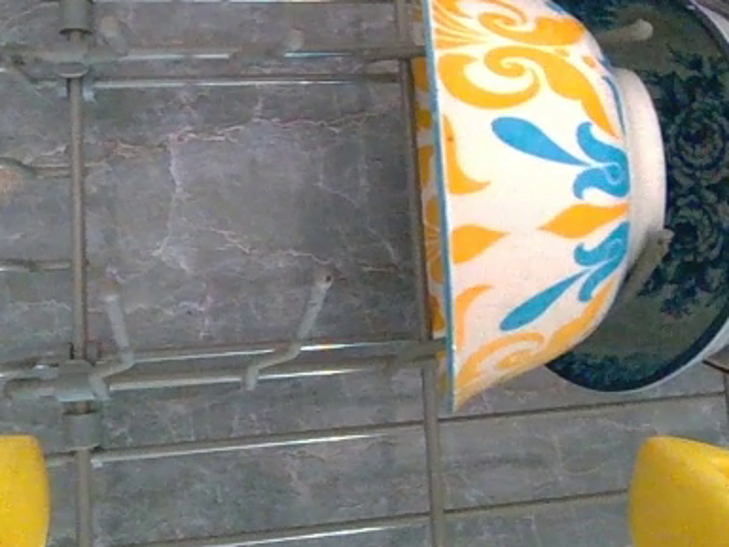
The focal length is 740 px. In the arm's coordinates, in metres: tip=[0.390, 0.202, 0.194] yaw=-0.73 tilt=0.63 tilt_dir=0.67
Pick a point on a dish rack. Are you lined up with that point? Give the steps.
Dish rack: pixel (76, 44)
Spot straight below the gripper: (280, 375)
Error right in the picture ≈ -0.073 m
Error up in the picture ≈ 0.113 m
Picture right, in the arm's axes = (cos(yaw), sin(yaw)) = (cos(-0.73), sin(-0.73)) = (0.745, -0.667)
Picture up, in the arm's axes = (-sin(yaw), cos(yaw)) = (0.667, 0.745)
Move = error right × picture right + error up × picture up = -0.073 × (0.745, -0.667) + 0.113 × (0.667, 0.745) = (0.021, 0.133) m
New position = tip + move = (0.390, 0.202) + (0.021, 0.133) = (0.411, 0.335) m
Length of the move = √(0.021² + 0.133²) = 0.135 m
Lined up (within 0.02 m)? 0.135 ≥ 0.02, so no
